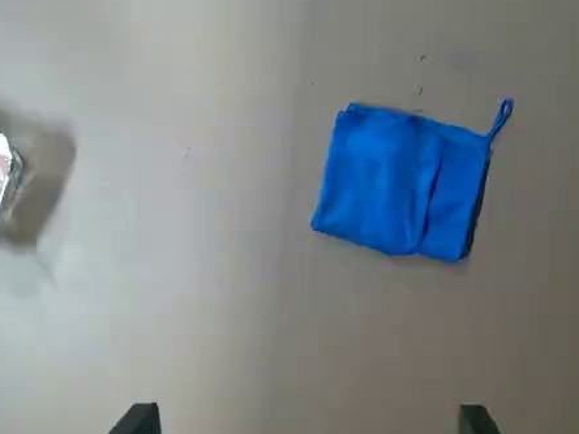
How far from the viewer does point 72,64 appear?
1.936 feet

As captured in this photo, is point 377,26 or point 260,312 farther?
point 260,312

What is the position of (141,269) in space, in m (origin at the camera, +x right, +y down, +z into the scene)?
(-0.170, 0.061, 0.602)

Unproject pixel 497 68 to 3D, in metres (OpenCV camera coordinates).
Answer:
(0.222, -0.159, 0.522)

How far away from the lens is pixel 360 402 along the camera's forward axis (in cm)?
57.8

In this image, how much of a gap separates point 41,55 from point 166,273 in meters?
0.279

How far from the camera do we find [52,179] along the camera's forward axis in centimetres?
60.7

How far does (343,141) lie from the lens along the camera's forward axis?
1.789 ft

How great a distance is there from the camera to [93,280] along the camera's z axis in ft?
2.008

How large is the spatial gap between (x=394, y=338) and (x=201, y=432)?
259 millimetres

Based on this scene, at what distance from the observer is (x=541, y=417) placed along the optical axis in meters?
0.548

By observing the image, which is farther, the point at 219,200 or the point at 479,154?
the point at 219,200

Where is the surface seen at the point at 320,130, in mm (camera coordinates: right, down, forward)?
(35, -94, 556)

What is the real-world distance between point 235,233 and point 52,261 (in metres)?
0.220

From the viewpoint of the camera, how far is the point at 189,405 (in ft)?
1.999

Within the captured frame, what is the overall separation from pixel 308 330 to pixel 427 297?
0.141 meters

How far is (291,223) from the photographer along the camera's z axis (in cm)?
57.1

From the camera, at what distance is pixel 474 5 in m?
0.520

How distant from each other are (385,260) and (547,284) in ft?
0.600

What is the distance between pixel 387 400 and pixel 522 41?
1.398 ft

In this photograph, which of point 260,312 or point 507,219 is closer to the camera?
point 507,219
